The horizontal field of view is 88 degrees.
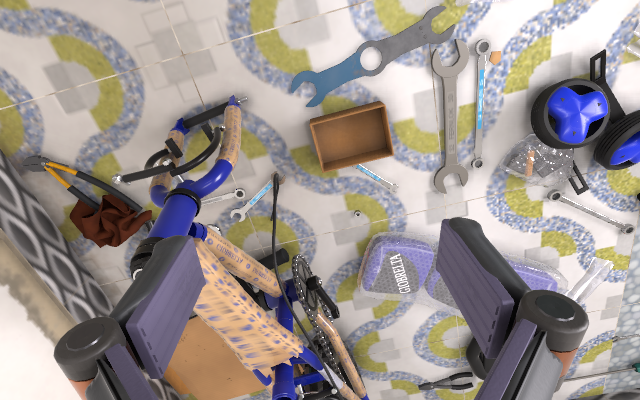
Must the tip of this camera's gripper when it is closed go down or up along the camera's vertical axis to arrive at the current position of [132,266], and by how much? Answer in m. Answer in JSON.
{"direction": "down", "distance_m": 0.040}

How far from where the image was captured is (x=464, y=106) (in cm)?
59.8

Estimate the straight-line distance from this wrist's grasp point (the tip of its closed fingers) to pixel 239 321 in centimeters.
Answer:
32.6

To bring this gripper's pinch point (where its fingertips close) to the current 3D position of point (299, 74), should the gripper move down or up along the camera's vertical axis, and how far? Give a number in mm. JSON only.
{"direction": "up", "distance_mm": 234}

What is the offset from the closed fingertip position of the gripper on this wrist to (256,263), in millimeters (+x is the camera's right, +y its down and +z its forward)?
(-97, 77, 376)

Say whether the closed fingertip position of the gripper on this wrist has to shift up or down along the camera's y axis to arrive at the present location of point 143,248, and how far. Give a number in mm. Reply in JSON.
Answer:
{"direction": "down", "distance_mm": 25}

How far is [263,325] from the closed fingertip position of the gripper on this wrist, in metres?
0.34

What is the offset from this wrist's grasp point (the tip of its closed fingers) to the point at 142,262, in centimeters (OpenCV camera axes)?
(-16.0, 3.6, 16.5)

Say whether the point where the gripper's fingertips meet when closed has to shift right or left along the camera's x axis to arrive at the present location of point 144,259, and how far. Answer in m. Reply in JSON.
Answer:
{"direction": "left", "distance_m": 0.160}

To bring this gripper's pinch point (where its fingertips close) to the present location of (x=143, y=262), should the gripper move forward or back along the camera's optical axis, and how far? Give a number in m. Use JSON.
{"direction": "forward", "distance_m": 0.165}

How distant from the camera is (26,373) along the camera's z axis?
0.58 metres

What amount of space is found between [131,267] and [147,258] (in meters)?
0.02

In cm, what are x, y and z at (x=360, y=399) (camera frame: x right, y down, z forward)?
(7.8, 38.2, 63.6)

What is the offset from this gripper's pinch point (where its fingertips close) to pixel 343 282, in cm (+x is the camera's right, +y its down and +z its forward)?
(5.5, 17.2, 63.9)

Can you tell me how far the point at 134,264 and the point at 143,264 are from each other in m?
0.01

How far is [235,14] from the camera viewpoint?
1.725ft

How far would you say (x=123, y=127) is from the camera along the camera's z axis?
23.70 inches

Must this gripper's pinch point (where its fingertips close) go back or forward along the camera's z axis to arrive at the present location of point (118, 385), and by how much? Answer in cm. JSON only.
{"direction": "back", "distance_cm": 6.0}

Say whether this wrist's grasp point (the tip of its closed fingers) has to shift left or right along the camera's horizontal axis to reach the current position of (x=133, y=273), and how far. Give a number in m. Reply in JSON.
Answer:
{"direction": "left", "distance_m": 0.171}
